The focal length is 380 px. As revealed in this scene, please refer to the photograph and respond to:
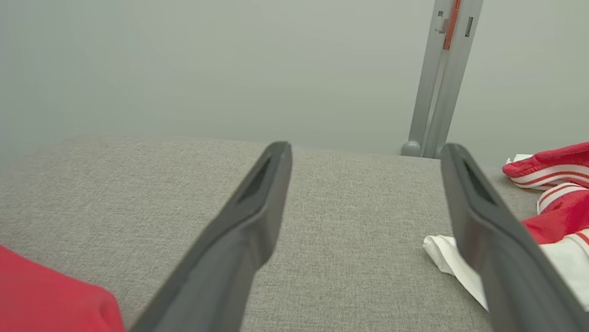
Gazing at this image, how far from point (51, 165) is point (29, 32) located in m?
0.460

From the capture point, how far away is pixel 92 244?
30.5 cm

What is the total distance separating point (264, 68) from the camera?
71.0cm

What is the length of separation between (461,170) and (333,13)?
61.5 cm

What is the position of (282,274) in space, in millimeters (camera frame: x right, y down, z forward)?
(-8, 76, 277)

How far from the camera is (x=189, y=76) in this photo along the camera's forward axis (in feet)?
2.414

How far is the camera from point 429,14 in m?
0.621

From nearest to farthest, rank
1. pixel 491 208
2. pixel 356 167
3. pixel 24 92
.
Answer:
pixel 491 208, pixel 356 167, pixel 24 92

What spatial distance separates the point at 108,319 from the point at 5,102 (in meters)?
0.786

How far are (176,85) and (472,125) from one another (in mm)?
585

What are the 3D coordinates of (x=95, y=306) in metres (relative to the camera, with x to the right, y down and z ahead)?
(-0.101, 0.072, 0.214)

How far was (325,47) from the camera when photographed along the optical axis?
67.6cm

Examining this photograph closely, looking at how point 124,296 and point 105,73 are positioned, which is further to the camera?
point 105,73

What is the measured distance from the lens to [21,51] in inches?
29.38

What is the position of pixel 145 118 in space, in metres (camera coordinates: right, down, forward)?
(-0.293, -0.097, 0.792)

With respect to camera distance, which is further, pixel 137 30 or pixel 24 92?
pixel 24 92

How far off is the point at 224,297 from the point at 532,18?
2.396 feet

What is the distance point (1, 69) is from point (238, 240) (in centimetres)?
90.1

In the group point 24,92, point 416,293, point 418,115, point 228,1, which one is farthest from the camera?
point 24,92

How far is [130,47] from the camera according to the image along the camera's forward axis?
71.8 cm

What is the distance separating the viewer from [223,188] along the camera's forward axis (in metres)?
0.367

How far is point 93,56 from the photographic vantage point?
2.415 feet
